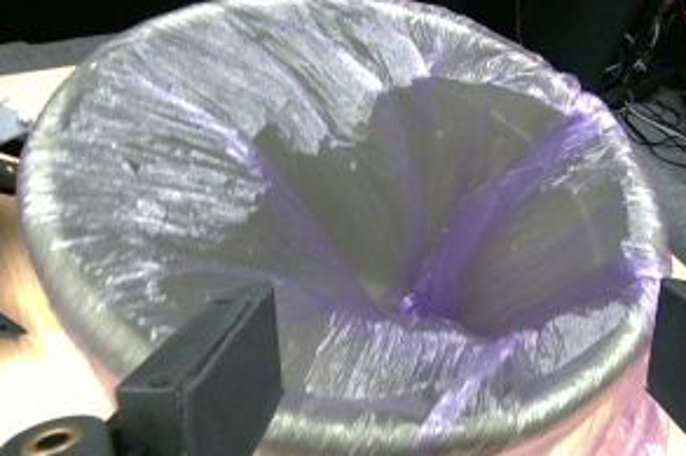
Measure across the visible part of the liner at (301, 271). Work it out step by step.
Actual size ≈ 19.0 cm
Edges: (36, 271), (666, 271)
Apparent size = 666 - 36 = 630 px
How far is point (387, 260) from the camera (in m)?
0.273
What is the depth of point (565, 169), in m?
0.223
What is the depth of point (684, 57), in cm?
185.0
